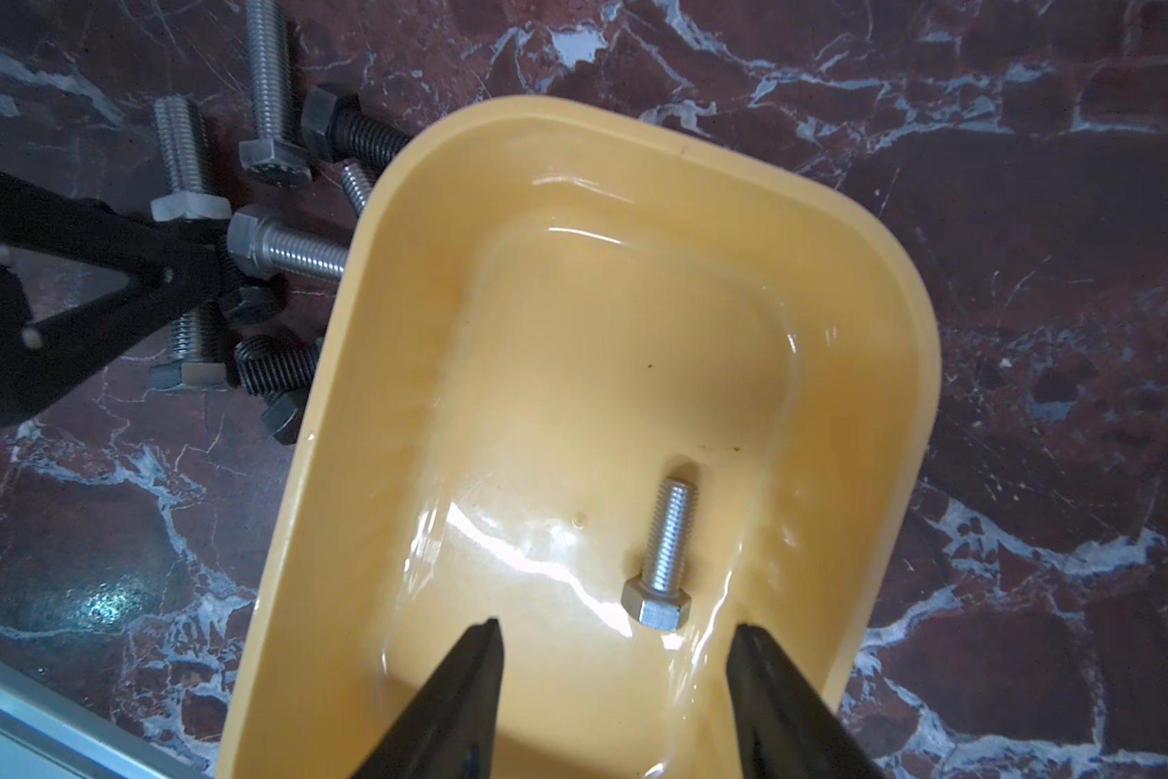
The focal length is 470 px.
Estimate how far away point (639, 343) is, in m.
0.19
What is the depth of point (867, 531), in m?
0.13
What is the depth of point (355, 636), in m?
0.18
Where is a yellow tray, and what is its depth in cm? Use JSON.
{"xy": [892, 362], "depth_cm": 13.4}
